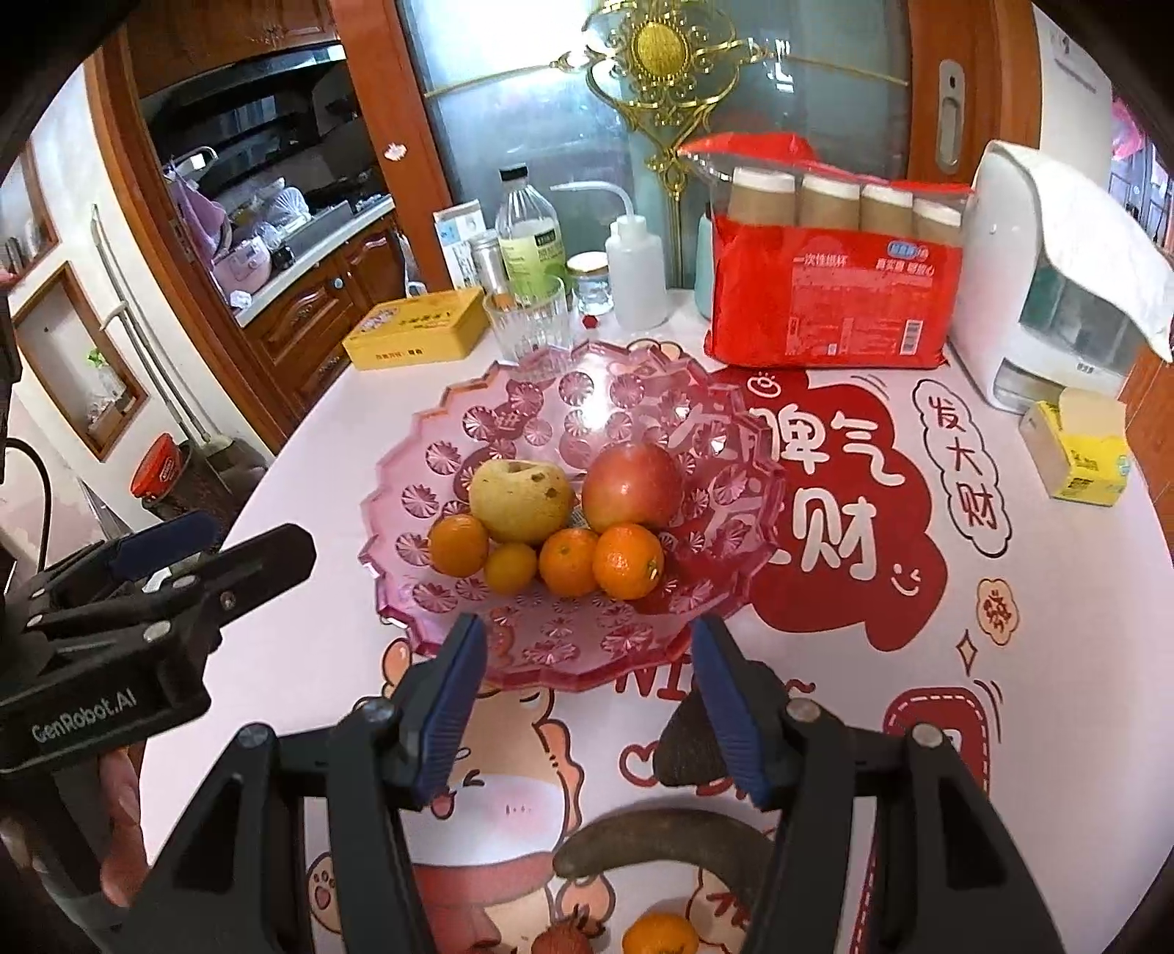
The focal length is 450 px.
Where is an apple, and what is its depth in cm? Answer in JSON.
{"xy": [633, 481], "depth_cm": 27.3}
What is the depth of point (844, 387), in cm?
38.5
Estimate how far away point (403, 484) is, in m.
0.310
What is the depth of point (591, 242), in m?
0.511
